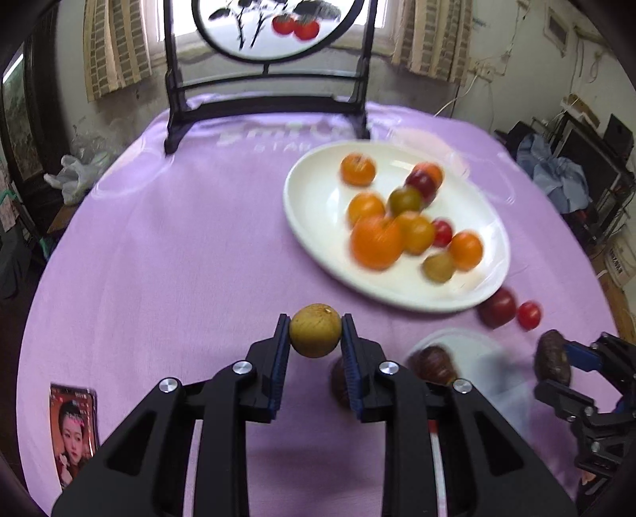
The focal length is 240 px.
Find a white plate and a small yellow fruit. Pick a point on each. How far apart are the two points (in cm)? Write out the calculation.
White plate: at (317, 198), depth ≈ 25.8 cm
Small yellow fruit: at (317, 325), depth ≈ 10.5 cm
Difference in the image plane ≈ 9.7 cm
Depth difference = 25.8 - 10.5 = 15.3 cm
Total distance = √(difference in the image plane² + depth difference²) = √(9.7² + 15.3²) = 18.1 cm
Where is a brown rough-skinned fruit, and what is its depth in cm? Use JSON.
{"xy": [431, 363], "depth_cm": 14.0}
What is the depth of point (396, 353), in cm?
17.2
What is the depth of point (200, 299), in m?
0.187
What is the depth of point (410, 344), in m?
0.177
